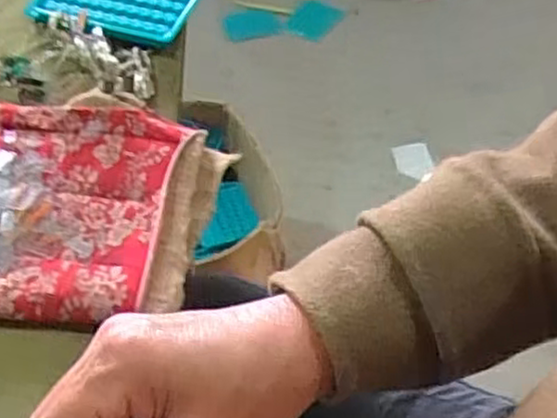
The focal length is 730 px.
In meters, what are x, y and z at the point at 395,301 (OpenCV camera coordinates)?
(0.046, 0.037, 0.293)

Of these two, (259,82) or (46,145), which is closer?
(46,145)

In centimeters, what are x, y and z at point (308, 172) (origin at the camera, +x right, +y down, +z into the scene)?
(5.4, -6.7, 137.5)

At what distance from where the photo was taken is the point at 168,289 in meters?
0.420

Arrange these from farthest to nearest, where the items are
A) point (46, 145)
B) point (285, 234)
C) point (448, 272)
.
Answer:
1. point (285, 234)
2. point (46, 145)
3. point (448, 272)

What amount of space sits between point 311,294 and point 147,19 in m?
0.358

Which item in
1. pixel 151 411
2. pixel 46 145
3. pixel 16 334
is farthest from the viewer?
pixel 46 145

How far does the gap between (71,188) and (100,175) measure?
0.067 feet

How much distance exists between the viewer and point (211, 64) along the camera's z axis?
4.773 ft

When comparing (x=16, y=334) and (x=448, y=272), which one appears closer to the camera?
(x=448, y=272)

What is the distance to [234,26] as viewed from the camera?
5.340ft

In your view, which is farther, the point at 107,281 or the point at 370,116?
the point at 370,116

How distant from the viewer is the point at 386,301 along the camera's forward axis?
0.958 feet

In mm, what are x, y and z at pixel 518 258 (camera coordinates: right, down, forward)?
(96, 20, 302)

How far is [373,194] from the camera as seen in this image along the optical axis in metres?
1.393

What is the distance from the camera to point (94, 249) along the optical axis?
44.0 cm

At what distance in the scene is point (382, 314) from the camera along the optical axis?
0.291 meters

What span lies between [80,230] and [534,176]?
0.864 ft

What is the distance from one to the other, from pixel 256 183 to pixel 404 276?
0.776 m

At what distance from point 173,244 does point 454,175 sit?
0.188m

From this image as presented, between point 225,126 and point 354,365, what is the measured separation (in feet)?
2.811

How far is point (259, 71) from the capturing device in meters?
1.506

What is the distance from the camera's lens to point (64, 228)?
1.469 feet
